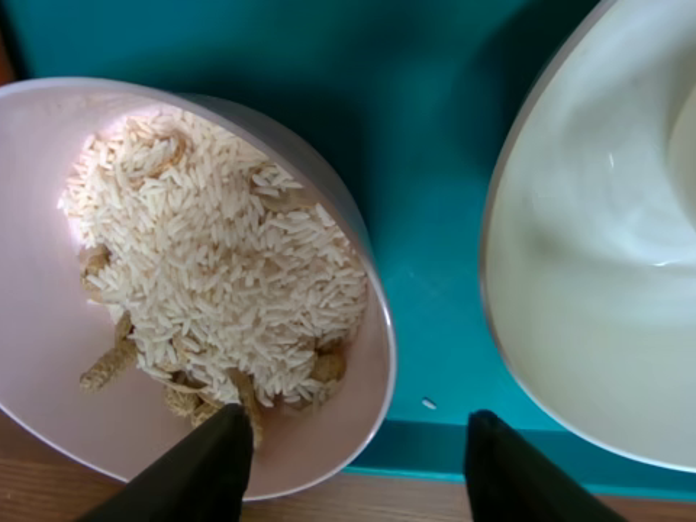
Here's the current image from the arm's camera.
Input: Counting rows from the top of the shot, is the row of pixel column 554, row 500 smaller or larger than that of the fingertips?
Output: larger
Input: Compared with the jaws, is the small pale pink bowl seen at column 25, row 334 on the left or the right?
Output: left
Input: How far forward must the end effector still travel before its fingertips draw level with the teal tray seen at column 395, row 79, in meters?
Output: 0.058
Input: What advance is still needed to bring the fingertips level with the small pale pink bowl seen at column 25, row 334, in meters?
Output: 0.043
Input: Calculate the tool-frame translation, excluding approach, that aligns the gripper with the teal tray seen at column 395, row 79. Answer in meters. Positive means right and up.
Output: 0.010, 0.061
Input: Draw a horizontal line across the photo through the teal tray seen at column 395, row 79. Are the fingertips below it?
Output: yes
